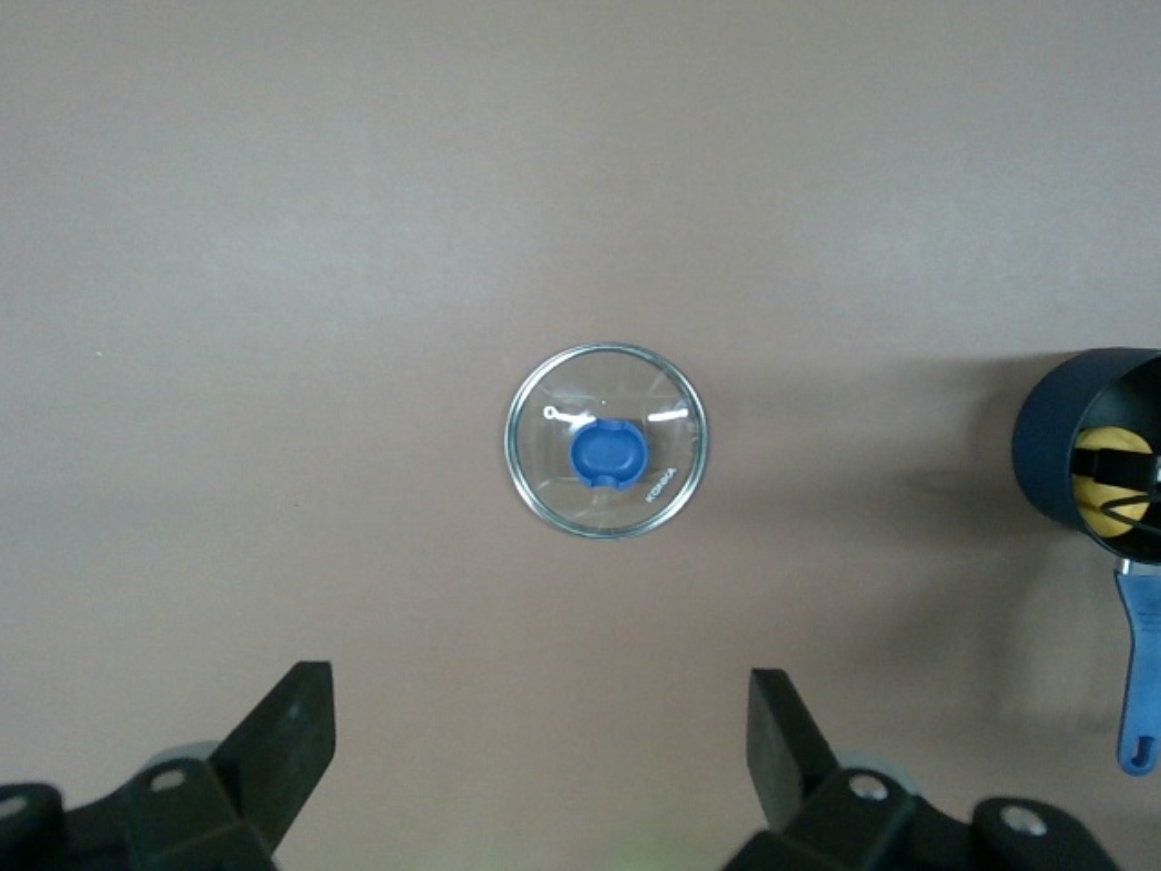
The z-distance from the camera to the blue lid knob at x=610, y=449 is 21.3 in.
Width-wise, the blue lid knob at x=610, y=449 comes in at 2.4 in.
